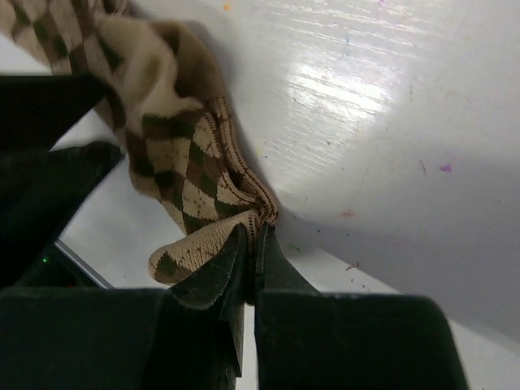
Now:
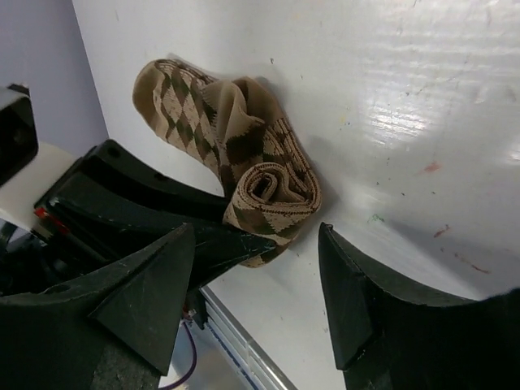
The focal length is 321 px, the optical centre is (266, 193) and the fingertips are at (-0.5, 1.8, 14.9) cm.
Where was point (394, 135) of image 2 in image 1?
[313, 178]
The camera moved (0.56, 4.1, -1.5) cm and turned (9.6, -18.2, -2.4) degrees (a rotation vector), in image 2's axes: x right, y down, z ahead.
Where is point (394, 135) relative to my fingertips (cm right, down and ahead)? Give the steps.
Same point in image 1: (313, 178)
Lens distortion: small
Without the rotation = (313, 178) rotated by (-9.6, 18.2, 2.4) degrees = (427, 238)
Parallax in y = 238 − 135 = 103 px
Pixels from centre = 238 − 193 = 45 px
Depth = (focal length × move down − pixels from centre × move ahead) ÷ parallax = (321 × 4.1 − 45 × (-1.5)) ÷ 103 = (1316.1 − (-67.5)) ÷ 103 = 1383.6 ÷ 103 = 13.4 cm
Right of the camera = (x − centre x) × depth ÷ focal length = (394 − 266) × 13.4 ÷ 321 = 5.3 cm
Down from the camera = (y − centre y) × depth ÷ focal length = (135 − 193) × 13.4 ÷ 321 = -2.4 cm
From the fingertips = (right, down, depth) − fingertips = (5.3, -2.4, 13.4) − (-0.5, 1.8, 14.9) = (5.8, -4.2, -1.5) cm
Would the fingertips close on that exact spot? no
